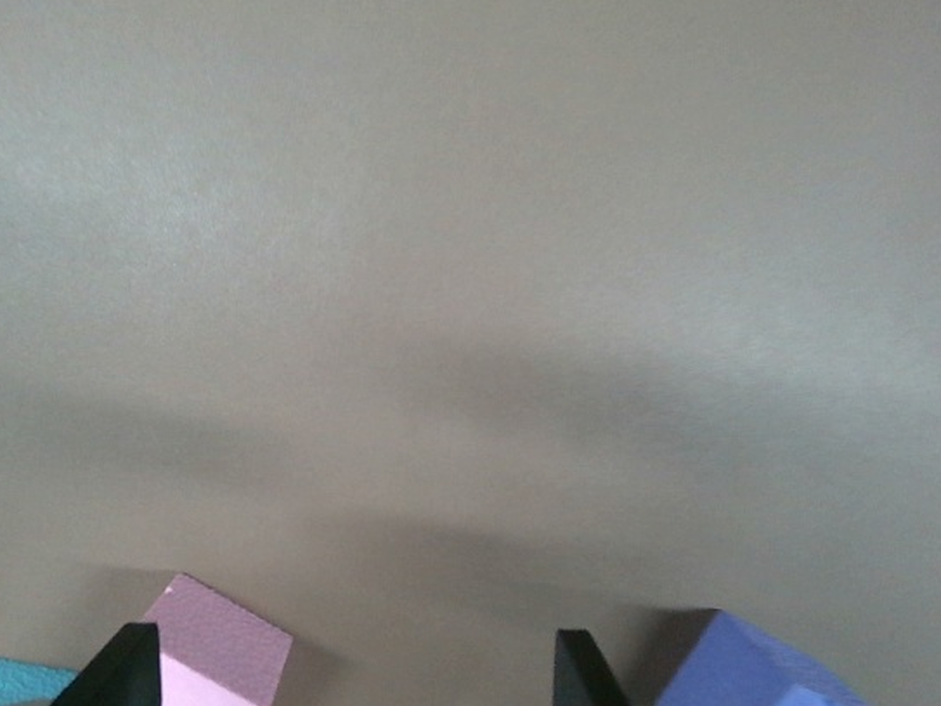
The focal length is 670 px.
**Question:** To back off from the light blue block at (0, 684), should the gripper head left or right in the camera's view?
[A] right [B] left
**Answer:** A

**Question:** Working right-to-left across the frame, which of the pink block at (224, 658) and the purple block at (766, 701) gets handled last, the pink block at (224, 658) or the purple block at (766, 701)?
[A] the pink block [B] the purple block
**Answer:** A

